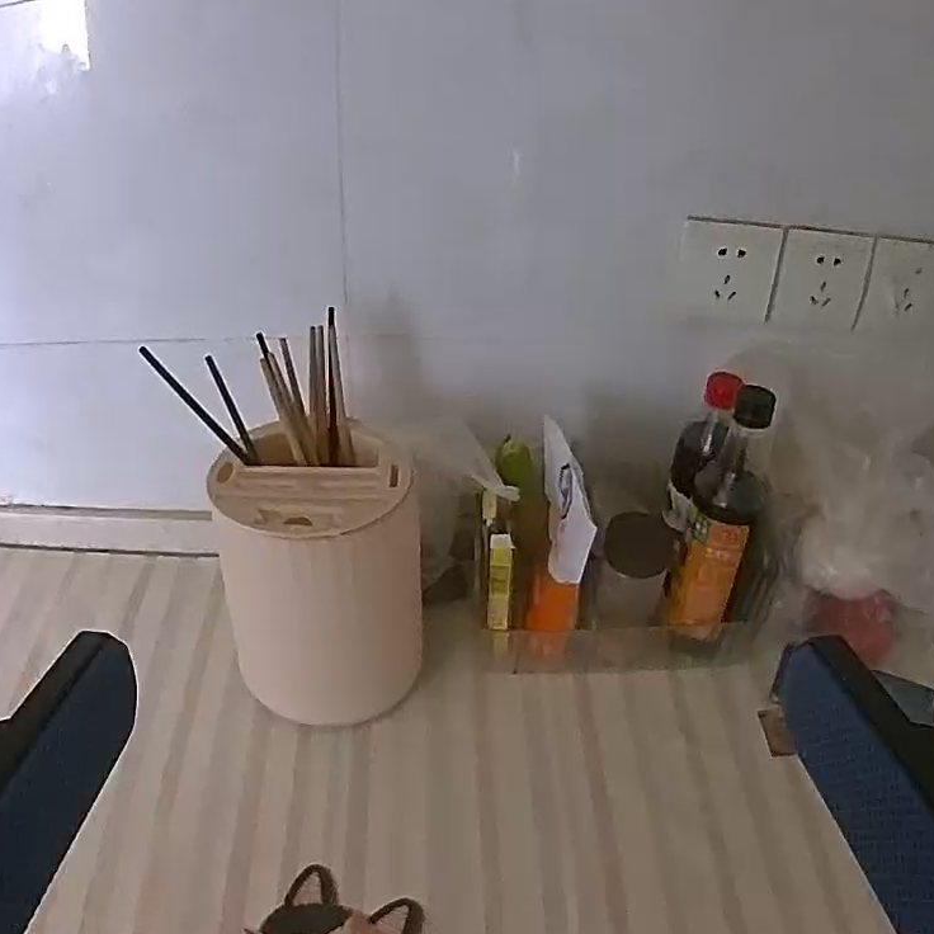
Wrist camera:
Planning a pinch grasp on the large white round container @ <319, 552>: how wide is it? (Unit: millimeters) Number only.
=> 127
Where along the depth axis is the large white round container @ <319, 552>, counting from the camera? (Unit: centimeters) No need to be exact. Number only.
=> 45
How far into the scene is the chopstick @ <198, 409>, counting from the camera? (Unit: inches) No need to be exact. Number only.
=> 24
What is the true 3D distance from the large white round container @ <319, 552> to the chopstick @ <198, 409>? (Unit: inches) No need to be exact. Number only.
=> 9
